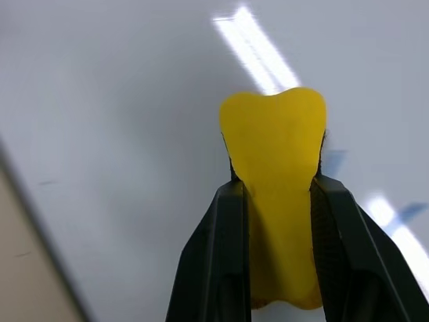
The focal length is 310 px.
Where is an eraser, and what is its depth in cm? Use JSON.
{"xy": [274, 129], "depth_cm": 9.6}
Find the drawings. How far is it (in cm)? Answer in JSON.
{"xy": [335, 163], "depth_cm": 12.5}
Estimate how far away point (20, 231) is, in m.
0.14
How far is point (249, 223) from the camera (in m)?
0.09
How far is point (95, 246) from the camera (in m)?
0.14
